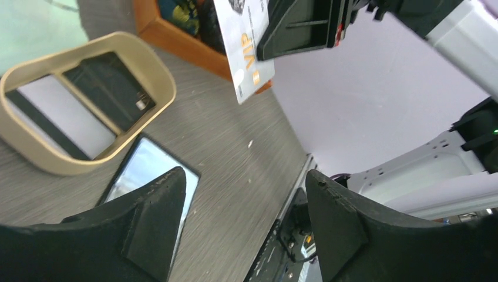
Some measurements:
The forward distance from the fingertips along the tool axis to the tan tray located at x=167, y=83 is 7.9 inches.
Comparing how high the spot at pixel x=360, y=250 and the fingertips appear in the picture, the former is lower.
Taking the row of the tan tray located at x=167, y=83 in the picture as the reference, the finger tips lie below it.
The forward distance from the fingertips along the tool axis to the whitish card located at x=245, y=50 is 3.7 inches.
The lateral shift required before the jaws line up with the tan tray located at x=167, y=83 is 4.3 inches to the left.
